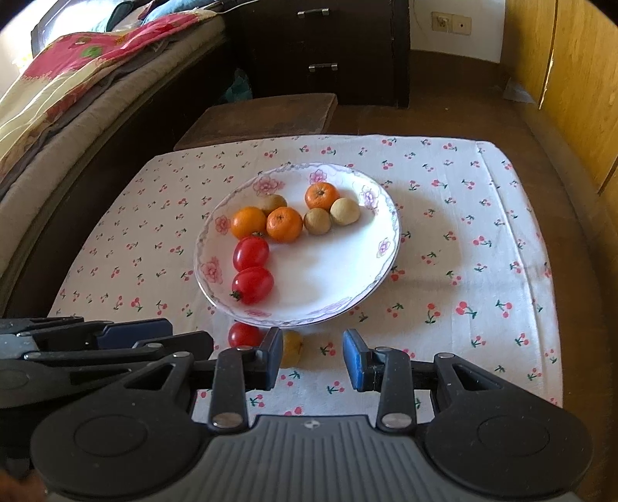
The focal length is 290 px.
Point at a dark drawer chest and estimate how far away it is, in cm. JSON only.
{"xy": [348, 49], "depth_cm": 69.9}
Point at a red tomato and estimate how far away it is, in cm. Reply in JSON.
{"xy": [252, 285], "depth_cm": 22.7}
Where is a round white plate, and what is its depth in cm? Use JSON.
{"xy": [323, 274], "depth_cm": 25.2}
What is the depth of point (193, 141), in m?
0.452
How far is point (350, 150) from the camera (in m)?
0.354
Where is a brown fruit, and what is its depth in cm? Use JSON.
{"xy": [316, 220], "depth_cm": 26.1}
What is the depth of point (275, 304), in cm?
24.0
